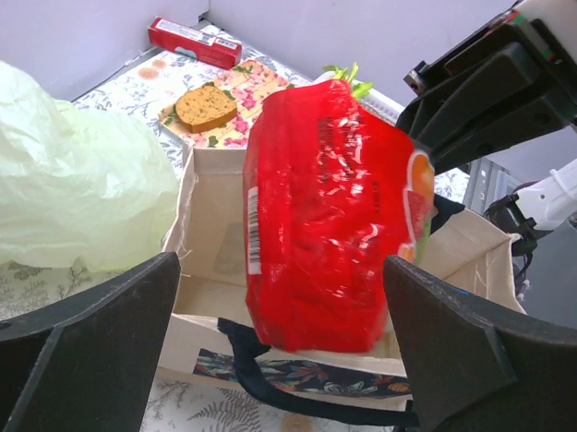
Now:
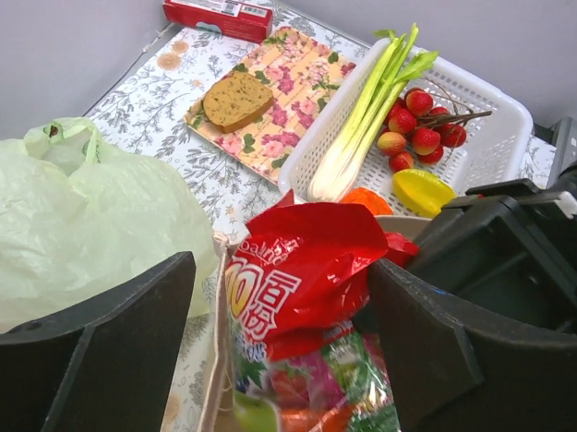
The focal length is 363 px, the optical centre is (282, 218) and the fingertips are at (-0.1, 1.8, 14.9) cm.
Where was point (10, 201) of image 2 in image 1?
[17, 98]
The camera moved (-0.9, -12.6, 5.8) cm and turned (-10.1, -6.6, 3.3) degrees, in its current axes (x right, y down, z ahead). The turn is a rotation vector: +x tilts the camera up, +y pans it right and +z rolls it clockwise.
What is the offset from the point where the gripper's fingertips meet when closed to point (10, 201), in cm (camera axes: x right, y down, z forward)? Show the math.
Match in image 1: (17, 98)
Lens distortion: small
With the camera's turn undone = (17, 98) rotated by (10.1, 6.6, -3.3) degrees = (53, 49)
Disparity in y = 49 − 201 = -152 px
Pixels from centre = 49 − 218 = -169 px
Depth = (focal length × move down − pixels from centre × move ahead) ÷ disparity = (363 × (-12.6) − (-169) × 5.8) ÷ (-152) = (-4573.8 − (-980.2)) ÷ (-152) = -3593.6 ÷ (-152) = 23.6 cm
Right of the camera ≈ -18.0 cm
Down from the camera ≈ -1.1 cm
Offset = (right, down, depth) − fingertips = (-18.0, -1.1, 23.6) − (-0.1, 1.8, 14.9) = (-17.9, -2.9, 8.7) cm
If I closed now, would that point be between the fingertips? no
